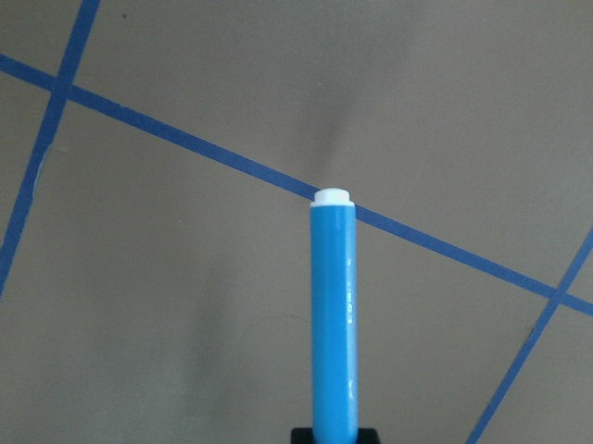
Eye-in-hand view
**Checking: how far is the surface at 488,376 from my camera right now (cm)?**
36.7 centimetres.

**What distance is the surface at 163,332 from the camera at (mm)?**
322 millimetres.

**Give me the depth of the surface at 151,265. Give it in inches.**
12.2 inches.

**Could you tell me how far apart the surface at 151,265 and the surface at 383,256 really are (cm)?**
17.2 centimetres.

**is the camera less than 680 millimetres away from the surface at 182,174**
Yep.

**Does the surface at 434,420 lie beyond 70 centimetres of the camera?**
Nope.

